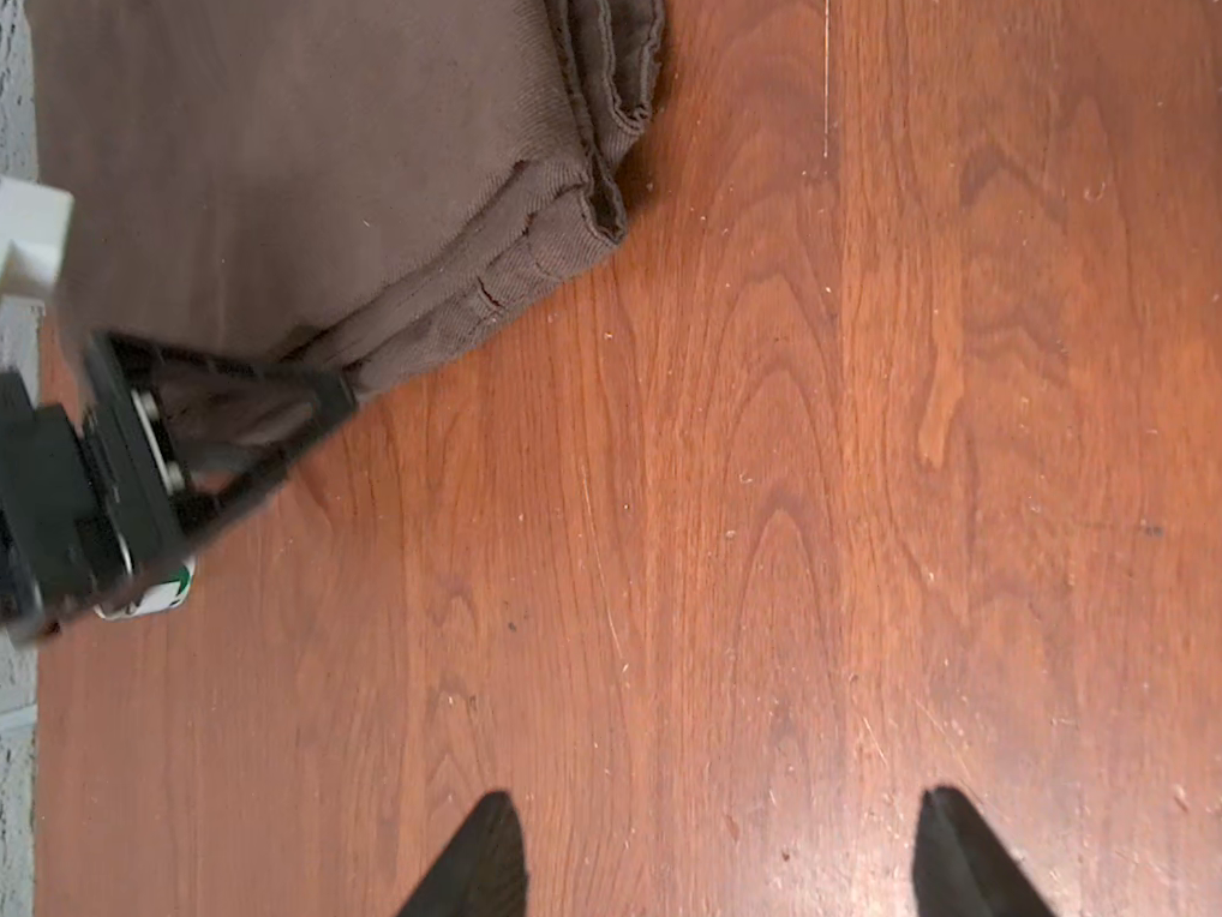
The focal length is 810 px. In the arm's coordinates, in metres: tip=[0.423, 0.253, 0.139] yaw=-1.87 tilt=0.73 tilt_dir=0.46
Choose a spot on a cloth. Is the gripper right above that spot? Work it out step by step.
Cloth: at (345, 29)
Spot straight below the gripper: (981, 603)
Gap right in the picture ≈ -0.207 m
Gap up in the picture ≈ 0.172 m
Picture right, in the arm's axes = (cos(yaw), sin(yaw)) = (cos(-1.87), sin(-1.87)) = (-0.295, -0.956)
Picture up, in the arm's axes = (-sin(yaw), cos(yaw)) = (0.956, -0.295)
Move = gap right * picture right + gap up * picture up = -0.207 * (-0.295, -0.956) + 0.172 * (0.956, -0.295) = (0.225, 0.147) m
New position = tip + move = (0.423, 0.253) + (0.225, 0.147) = (0.648, 0.400) m
Length of the move = sqrt(0.225^2 + 0.147^2) = 0.269 m
Lined up (within 0.02 m)? 0.269 >= 0.02, so no
